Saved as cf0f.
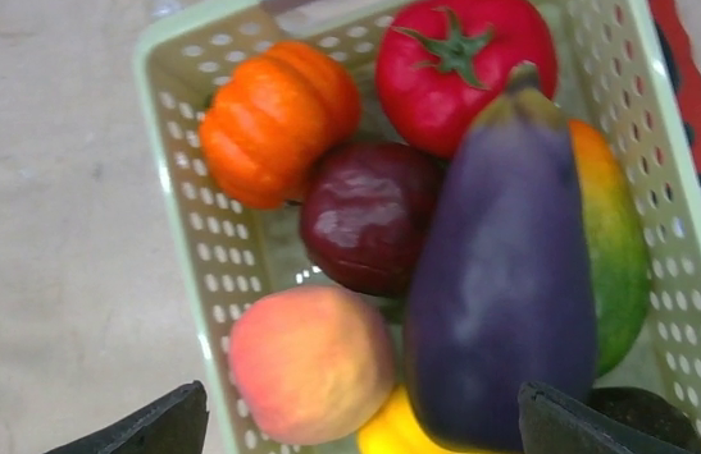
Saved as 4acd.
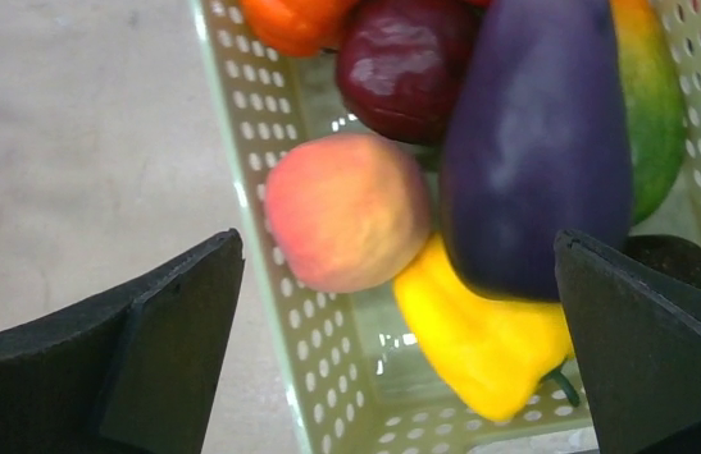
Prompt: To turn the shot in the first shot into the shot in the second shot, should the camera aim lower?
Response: yes

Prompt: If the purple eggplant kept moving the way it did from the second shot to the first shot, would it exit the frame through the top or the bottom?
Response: the bottom

